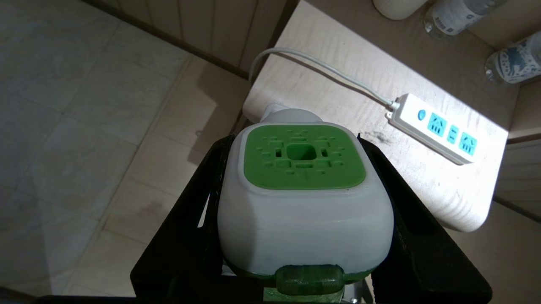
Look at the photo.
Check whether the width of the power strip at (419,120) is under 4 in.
yep
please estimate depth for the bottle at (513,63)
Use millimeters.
roughly 478 mm
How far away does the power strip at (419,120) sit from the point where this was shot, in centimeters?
roughly 43.9 cm
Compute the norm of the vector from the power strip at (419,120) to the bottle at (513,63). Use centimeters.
roughly 21.7 cm
